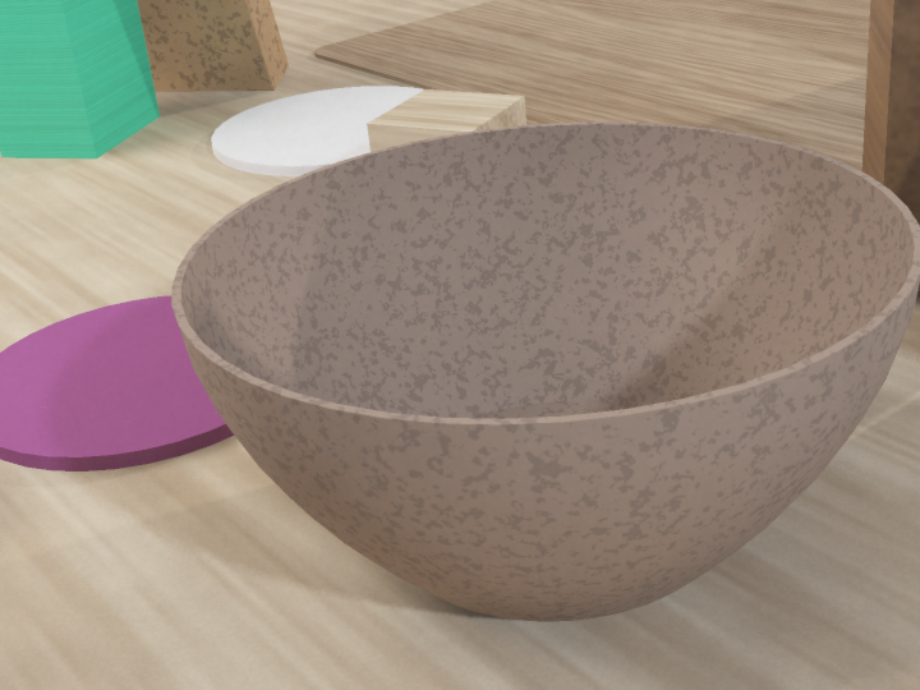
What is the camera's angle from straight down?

~63 degrees

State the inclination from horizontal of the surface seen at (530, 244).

~63 degrees

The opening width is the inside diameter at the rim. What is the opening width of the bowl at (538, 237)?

~5.4 inches

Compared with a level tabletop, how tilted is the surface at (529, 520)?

~67 degrees

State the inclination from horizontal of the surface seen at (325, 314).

~63 degrees

